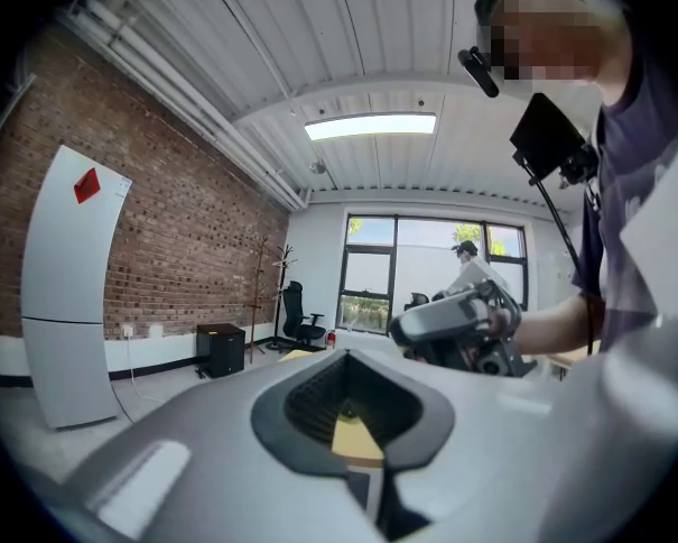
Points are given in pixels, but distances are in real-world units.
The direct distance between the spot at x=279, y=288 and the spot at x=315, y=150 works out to 2.24 m.
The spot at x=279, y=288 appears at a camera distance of 2.84 m.
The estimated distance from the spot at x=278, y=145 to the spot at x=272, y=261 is 1.87 m.
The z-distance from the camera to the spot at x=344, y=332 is 2.72 m.
